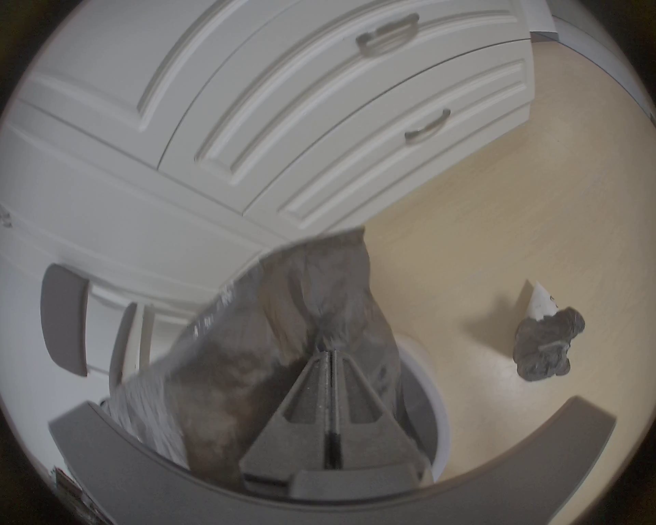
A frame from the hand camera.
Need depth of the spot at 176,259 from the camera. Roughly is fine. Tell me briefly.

The camera is 0.38 m from the spot at 176,259.

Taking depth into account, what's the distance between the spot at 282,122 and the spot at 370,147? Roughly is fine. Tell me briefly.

Best guess: 0.16 m.

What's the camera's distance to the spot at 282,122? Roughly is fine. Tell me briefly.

Estimated at 0.22 m.

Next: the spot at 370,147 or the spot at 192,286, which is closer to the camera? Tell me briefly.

The spot at 370,147, I think.

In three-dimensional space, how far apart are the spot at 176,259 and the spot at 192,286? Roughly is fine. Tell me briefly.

Around 0.15 m, point to point.

